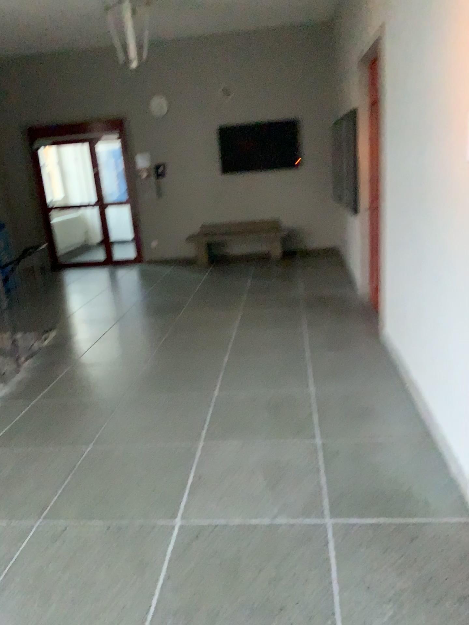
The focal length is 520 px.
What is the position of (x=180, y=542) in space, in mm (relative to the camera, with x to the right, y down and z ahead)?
(-227, 1020, 2234)

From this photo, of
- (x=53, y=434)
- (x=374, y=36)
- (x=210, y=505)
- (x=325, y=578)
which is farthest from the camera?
(x=374, y=36)

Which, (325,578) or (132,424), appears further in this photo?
(132,424)

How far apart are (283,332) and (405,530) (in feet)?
8.57

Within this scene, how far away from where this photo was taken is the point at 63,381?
13.2 feet

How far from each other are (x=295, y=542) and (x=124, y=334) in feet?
10.4

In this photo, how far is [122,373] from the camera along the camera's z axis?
161 inches

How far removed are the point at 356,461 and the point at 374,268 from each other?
254 cm

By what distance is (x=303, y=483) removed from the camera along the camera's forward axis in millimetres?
2545

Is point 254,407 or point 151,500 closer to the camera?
point 151,500

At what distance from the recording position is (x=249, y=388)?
11.8 ft

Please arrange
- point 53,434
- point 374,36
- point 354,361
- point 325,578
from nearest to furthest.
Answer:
point 325,578 → point 53,434 → point 354,361 → point 374,36

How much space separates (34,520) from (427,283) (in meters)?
2.49

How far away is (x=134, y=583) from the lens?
2037 millimetres

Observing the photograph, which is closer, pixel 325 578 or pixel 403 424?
pixel 325 578

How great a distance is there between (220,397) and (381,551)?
1.63 m

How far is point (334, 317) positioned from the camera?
497cm

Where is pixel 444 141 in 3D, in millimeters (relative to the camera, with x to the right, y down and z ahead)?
(1059, -823, 2598)

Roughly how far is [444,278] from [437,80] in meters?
1.02

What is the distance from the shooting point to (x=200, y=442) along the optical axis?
118 inches

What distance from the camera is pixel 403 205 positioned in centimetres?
371

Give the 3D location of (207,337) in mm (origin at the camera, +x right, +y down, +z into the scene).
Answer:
(-235, 285, 4719)

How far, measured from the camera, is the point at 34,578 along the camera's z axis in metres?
2.11
